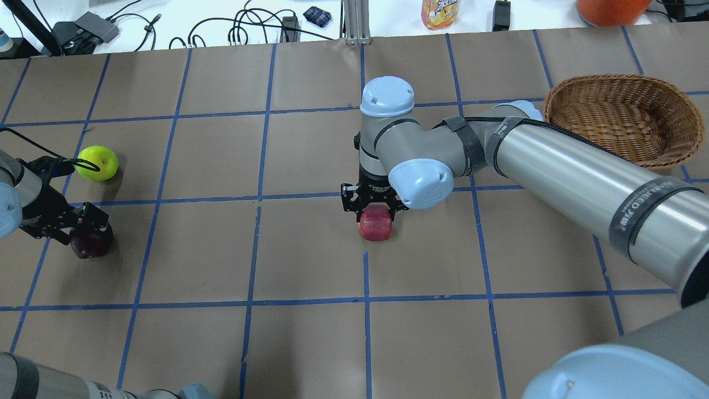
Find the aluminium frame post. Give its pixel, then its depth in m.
(355, 13), 0.973 m
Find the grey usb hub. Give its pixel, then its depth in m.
(101, 27), 1.227 m
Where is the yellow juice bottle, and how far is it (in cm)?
(436, 14), 114.3 cm
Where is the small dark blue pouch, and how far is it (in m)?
(320, 18), 1.203 m
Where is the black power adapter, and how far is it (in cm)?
(501, 10), 117.4 cm
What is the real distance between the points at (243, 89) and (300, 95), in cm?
15.9
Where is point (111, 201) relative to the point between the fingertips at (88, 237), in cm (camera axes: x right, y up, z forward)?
-0.3, 7.5, 8.2
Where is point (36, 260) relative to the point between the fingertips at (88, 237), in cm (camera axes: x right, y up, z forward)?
-14.0, -5.4, 3.3
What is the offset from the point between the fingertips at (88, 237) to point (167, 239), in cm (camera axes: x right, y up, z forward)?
14.9, -0.7, 3.7
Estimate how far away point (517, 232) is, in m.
0.83
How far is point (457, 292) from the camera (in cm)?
78.0
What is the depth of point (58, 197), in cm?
71.7
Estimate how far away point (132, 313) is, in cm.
80.1
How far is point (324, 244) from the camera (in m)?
0.84
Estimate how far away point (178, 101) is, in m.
1.03
